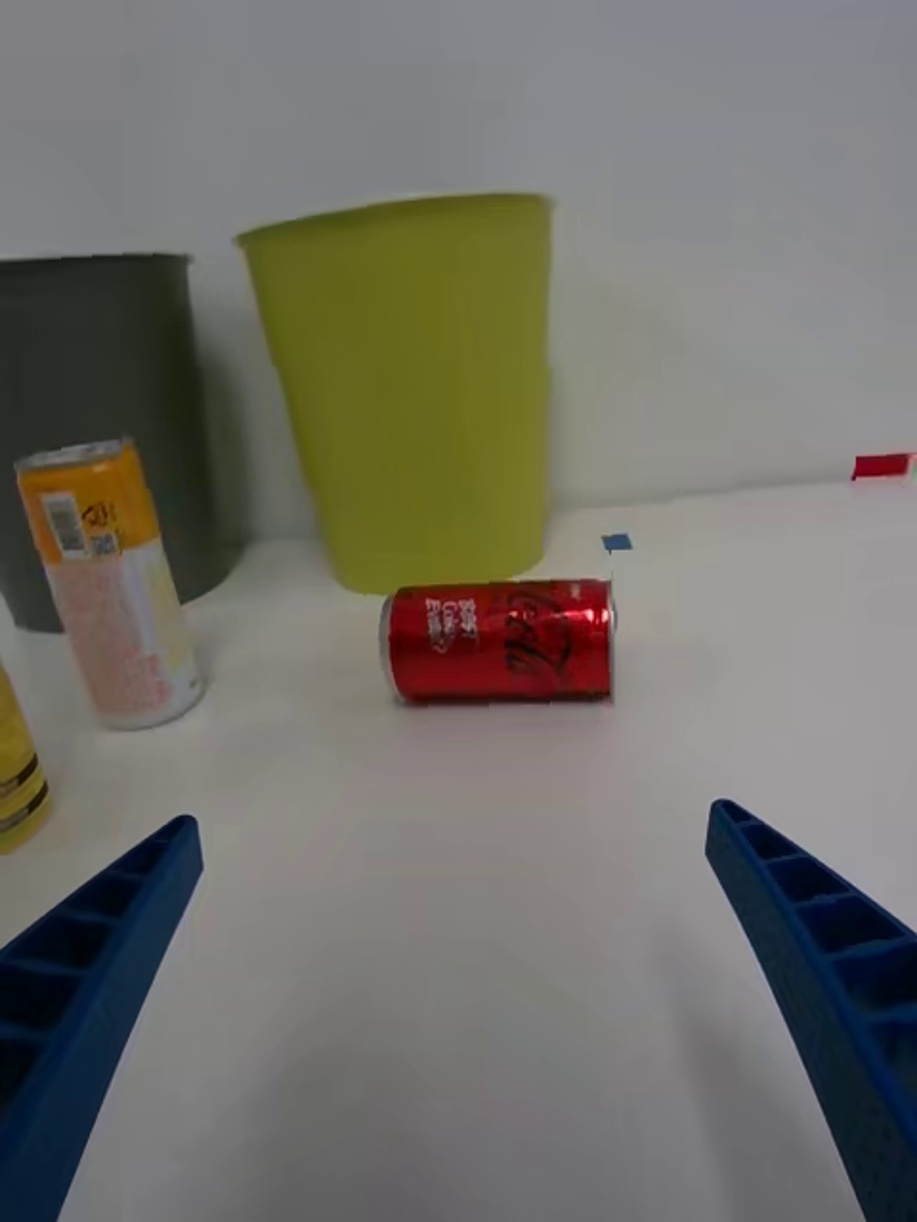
Longest visible extent of the red can near [501, 638]? Roughly is fine.
Around 0.10 m, longest side.
Let me know whether the red can near [501, 638] exceeds 0.04 m in width. Yes or no?
yes
Which is closer to the camera if you compare the light green bin near [411, 384] and the red can near [501, 638]?
I'd say the red can.
